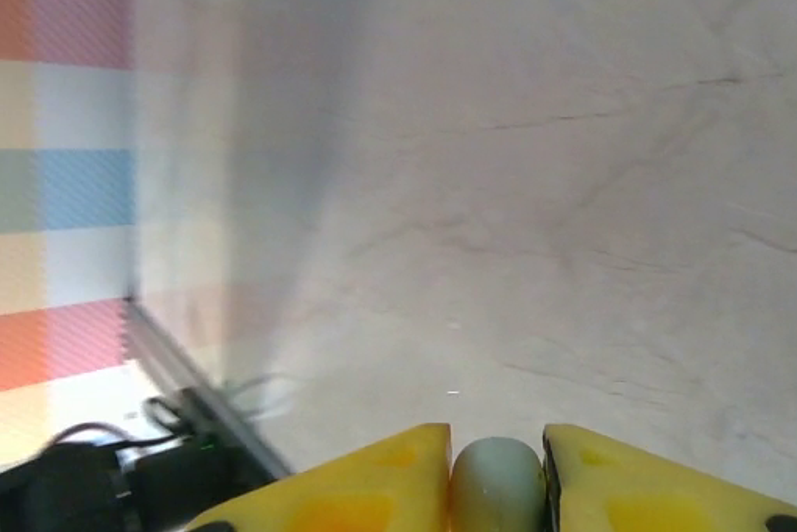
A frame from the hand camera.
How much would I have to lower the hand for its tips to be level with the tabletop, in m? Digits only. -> 0.118
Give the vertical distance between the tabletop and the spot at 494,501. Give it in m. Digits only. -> 0.127
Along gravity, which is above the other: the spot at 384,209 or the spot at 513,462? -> spot at 513,462
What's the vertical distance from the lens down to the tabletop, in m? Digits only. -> 0.181
